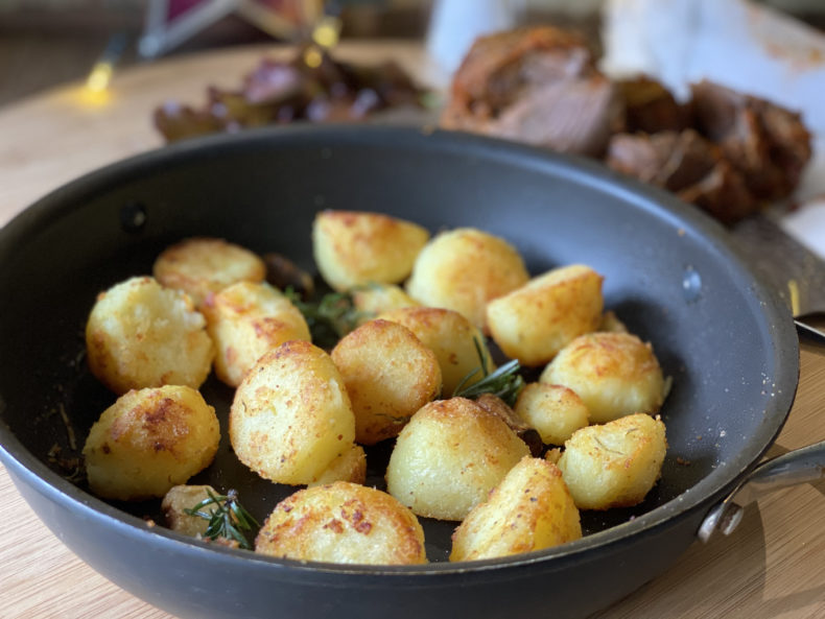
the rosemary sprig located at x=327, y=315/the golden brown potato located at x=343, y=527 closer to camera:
The golden brown potato
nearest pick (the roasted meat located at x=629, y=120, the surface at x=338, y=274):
The surface at x=338, y=274
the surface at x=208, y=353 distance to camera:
21.1 inches
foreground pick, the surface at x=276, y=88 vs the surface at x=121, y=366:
The surface at x=121, y=366
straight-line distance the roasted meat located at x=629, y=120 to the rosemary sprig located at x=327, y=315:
9.7 inches
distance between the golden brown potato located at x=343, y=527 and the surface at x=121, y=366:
5.2 inches
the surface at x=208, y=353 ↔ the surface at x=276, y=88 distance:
10.8 inches
